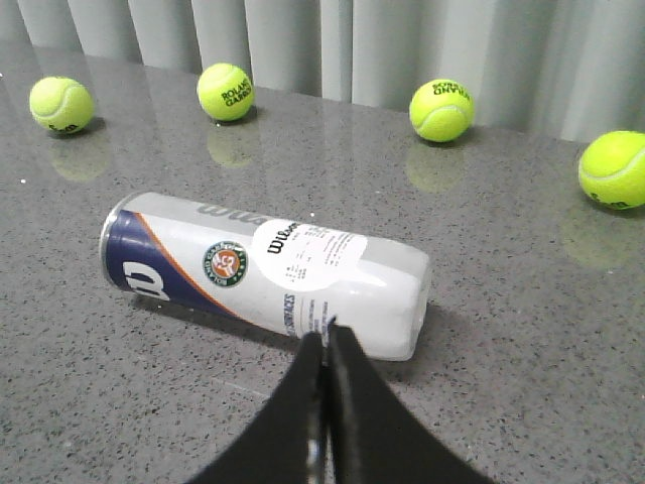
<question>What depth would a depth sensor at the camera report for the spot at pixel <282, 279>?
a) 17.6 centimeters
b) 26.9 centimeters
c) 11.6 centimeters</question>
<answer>b) 26.9 centimeters</answer>
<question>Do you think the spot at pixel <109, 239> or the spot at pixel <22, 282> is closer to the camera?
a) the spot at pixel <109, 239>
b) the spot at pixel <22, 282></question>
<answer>a) the spot at pixel <109, 239></answer>
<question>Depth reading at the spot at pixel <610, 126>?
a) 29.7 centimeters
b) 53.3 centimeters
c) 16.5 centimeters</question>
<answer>b) 53.3 centimeters</answer>
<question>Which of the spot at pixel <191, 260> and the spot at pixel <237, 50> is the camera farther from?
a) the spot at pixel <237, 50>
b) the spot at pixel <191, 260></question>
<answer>a) the spot at pixel <237, 50></answer>
